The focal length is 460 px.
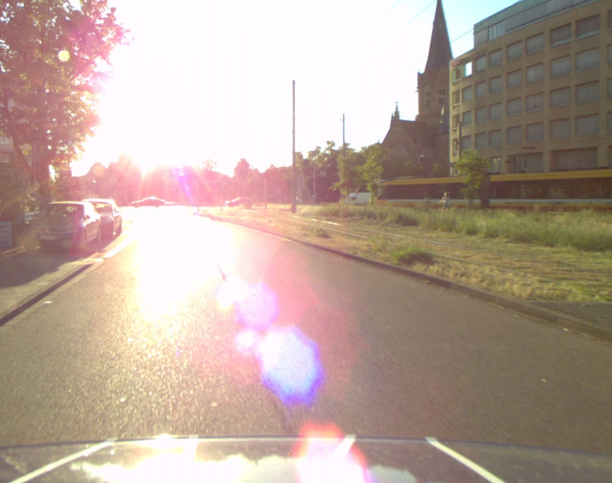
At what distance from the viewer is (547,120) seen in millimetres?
61546

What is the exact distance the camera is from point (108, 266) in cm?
1072

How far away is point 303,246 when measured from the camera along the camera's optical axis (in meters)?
14.4

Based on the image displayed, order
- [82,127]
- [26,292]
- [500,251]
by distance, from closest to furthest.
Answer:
[26,292] → [500,251] → [82,127]

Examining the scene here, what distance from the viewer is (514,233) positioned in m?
16.4

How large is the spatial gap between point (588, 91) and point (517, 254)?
175 ft

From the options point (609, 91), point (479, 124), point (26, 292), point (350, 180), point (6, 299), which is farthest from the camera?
point (479, 124)

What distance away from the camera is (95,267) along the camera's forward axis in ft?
35.0

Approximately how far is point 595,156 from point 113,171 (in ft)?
205

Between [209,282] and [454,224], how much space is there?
13.6m

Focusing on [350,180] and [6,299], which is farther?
[350,180]

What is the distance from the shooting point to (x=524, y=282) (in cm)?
931

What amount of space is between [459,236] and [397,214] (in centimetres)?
638

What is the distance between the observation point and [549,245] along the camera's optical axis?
14932 mm

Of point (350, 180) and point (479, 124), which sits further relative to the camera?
point (479, 124)

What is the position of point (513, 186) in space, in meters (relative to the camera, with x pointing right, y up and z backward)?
(16.12, 4.76, -43.37)

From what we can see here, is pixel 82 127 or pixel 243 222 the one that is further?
pixel 243 222

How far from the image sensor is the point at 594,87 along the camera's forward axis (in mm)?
57524

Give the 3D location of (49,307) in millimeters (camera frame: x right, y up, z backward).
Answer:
(-4052, -1073, -6637)

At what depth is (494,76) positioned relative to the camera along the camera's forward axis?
6738cm

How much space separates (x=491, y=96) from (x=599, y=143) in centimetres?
1523

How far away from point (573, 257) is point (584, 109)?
174 feet

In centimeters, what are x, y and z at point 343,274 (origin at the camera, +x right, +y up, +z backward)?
(60, -65, -984)
